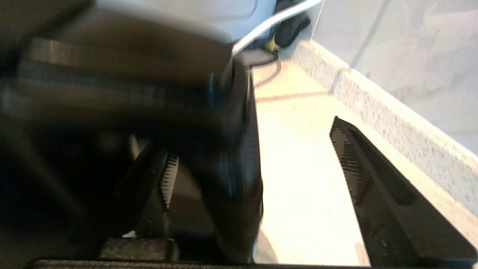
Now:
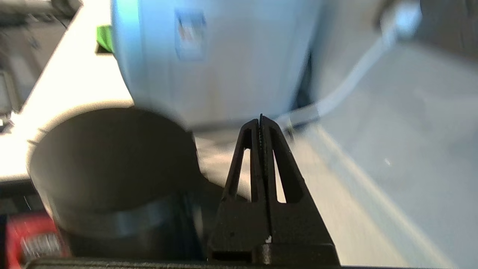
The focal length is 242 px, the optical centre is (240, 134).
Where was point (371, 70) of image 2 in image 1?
out of view
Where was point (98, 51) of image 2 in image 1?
out of view
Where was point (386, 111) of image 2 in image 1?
out of view
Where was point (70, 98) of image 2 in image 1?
out of view
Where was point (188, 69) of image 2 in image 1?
out of view
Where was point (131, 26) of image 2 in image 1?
out of view
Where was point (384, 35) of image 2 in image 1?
out of view
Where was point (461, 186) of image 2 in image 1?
out of view
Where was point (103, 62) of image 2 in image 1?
out of view
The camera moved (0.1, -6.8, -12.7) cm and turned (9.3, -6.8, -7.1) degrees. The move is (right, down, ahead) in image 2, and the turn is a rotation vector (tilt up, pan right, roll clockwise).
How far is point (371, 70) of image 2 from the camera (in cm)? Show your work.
In image 1: out of view, so can't triangulate
Depth: about 38.3 cm
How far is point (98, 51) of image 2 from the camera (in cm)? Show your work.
In image 1: out of view, so can't triangulate
Depth: about 81.4 cm
